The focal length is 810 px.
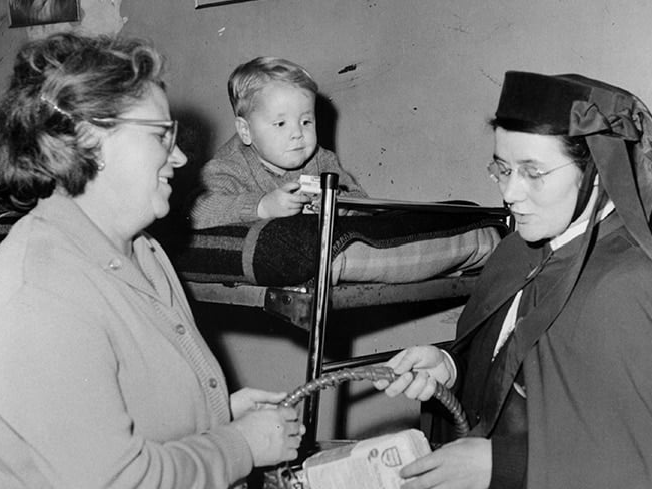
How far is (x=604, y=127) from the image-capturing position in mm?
1370

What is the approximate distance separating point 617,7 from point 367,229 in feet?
3.14

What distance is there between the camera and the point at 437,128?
2500 mm

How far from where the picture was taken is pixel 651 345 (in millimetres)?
1326

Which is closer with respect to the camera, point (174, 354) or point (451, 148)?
point (174, 354)

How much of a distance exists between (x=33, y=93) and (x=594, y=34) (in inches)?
60.0

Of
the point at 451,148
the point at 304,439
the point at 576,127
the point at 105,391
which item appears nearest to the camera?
the point at 105,391

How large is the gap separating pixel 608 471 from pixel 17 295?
97cm

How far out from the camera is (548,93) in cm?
145

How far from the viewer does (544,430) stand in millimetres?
1401

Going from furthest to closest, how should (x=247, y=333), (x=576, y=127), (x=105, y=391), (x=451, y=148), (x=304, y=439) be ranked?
(x=247, y=333) > (x=451, y=148) > (x=304, y=439) > (x=576, y=127) > (x=105, y=391)

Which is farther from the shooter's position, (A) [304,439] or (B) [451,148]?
(B) [451,148]

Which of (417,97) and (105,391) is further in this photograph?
(417,97)

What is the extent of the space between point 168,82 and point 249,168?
105cm

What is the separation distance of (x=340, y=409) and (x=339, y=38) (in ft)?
4.13

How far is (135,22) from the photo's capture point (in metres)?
3.20

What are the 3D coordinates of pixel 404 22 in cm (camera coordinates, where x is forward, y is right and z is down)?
(253, 25, -70)

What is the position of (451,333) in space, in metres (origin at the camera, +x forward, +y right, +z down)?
(2.58, 0.40, 0.28)

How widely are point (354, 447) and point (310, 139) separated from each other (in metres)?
1.05

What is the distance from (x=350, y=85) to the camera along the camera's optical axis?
105 inches

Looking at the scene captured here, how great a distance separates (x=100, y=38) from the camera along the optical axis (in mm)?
1364

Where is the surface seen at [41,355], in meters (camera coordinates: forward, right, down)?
(1.14, -0.40, 0.16)

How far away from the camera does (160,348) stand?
4.26 ft
